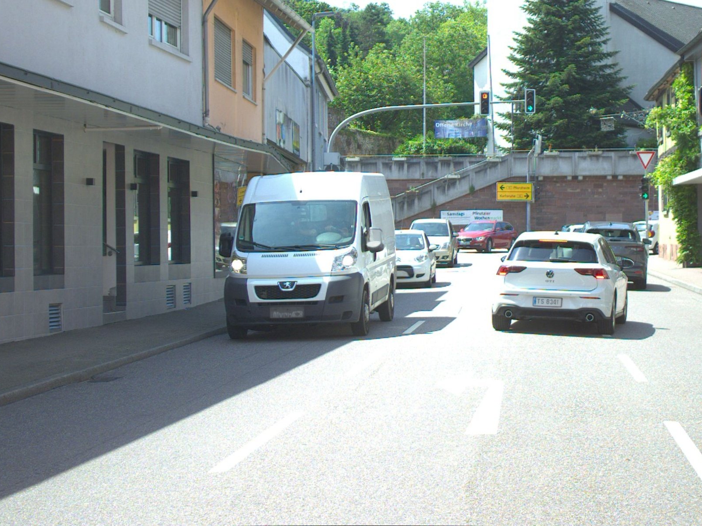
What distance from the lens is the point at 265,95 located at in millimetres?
35684

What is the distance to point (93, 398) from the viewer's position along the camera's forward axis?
14418 mm

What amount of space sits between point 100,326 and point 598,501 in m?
14.8

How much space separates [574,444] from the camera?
1070 centimetres

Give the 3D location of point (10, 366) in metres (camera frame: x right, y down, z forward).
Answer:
(-3.75, 1.13, 16.58)

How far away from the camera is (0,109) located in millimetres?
18871

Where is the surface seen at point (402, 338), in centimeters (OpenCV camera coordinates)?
(71, 105, 2094)

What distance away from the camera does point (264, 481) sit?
9401 mm

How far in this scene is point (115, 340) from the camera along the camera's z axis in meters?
20.2

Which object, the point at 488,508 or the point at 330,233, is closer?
the point at 488,508

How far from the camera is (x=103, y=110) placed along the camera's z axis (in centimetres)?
2256

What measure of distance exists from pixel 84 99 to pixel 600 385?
24.3 feet

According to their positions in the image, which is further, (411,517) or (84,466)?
(84,466)

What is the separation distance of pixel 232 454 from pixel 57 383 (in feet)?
16.8

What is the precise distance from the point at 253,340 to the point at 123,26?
558 cm

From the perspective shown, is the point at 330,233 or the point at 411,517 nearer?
the point at 411,517

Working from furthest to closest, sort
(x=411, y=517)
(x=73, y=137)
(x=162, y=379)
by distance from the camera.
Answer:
(x=73, y=137) > (x=162, y=379) > (x=411, y=517)

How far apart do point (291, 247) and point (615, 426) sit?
10.7 meters

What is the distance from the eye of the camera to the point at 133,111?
20.1 meters

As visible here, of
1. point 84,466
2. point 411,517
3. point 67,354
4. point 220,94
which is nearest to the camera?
point 411,517

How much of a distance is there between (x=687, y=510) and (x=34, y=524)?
140 inches

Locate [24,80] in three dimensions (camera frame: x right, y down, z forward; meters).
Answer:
(-3.55, -1.97, 16.37)

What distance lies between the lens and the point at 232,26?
31.4 m
